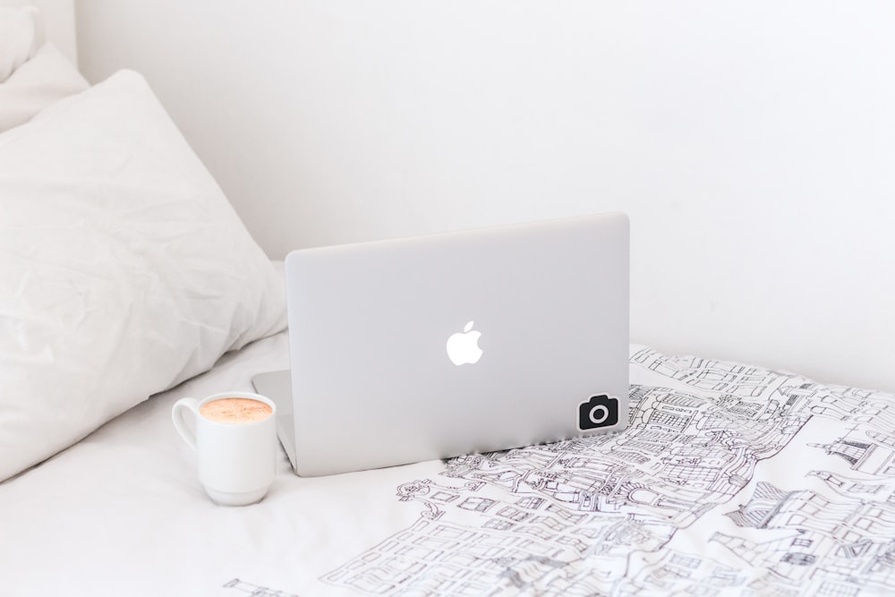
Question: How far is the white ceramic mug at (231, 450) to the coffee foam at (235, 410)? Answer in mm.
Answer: About 50 mm.

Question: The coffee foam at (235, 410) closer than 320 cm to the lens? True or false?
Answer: True.

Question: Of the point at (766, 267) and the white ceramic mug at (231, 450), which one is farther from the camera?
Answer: The point at (766, 267).

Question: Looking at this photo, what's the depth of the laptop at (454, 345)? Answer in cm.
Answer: About 148.1 cm.

